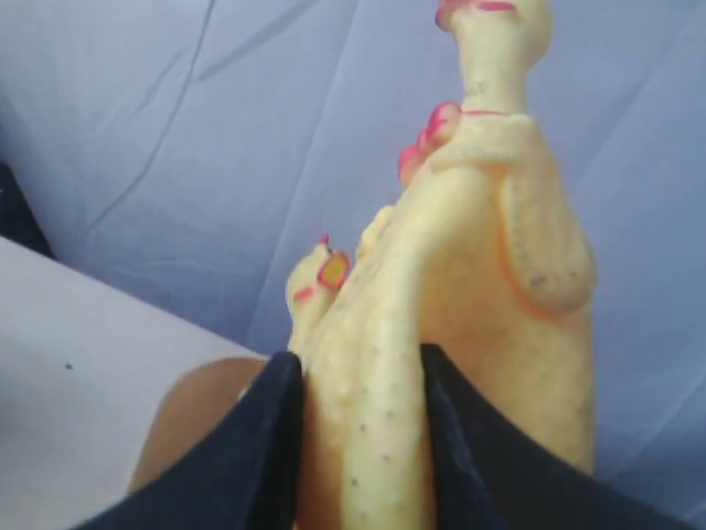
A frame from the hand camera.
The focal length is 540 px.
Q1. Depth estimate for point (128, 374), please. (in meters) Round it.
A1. Around 0.48m.

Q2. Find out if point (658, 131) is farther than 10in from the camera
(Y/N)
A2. Y.

